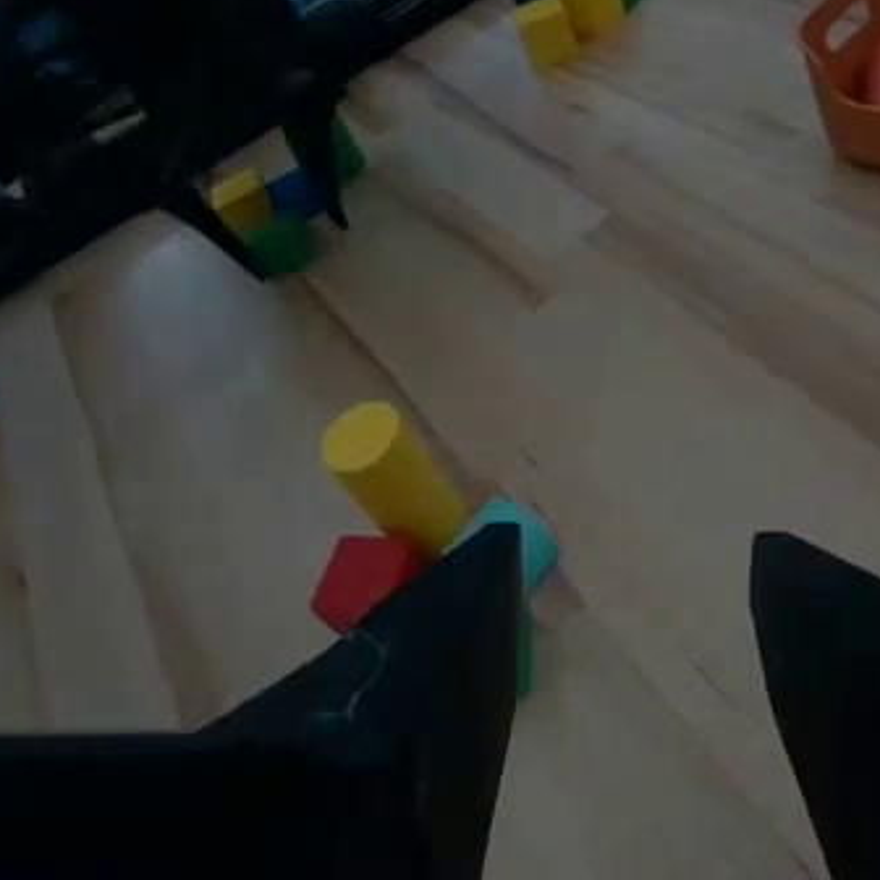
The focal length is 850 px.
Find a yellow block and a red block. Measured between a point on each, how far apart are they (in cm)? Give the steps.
Yellow block: pixel (381, 462), depth ≈ 28.0 cm
Red block: pixel (375, 564), depth ≈ 28.8 cm
Gap across the image ≈ 3.5 cm
Depth gap = 28.8 − 28.0 = 0.8 cm
Distance = √(gap across the image² + depth gap²) = √(3.5² + 0.8²) = 3.6 cm
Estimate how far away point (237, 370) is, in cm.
44.0
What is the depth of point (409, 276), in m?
0.45
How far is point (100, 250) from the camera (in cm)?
58.4
